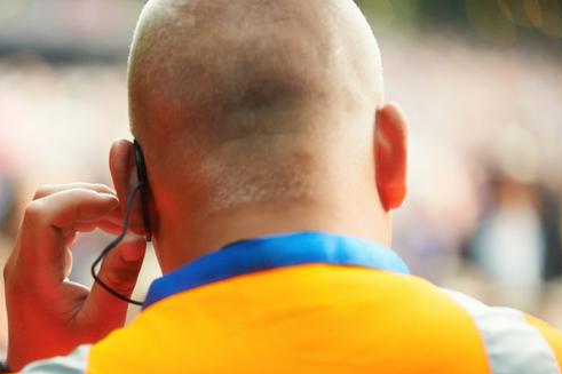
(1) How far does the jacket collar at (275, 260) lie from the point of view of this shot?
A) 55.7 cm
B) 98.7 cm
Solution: B)
